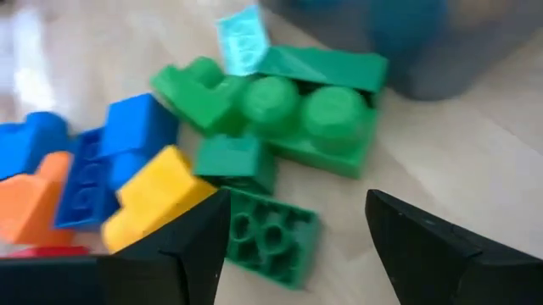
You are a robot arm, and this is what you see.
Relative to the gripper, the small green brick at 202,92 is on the left.
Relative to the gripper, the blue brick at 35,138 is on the left.
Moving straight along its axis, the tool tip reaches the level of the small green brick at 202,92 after 5.9 centimetres.
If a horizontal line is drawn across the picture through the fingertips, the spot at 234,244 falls below it.
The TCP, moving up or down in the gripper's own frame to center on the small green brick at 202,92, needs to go 3.4 centimetres up.
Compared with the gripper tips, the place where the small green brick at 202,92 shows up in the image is higher.
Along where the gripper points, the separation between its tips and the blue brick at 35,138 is 8.9 centimetres.
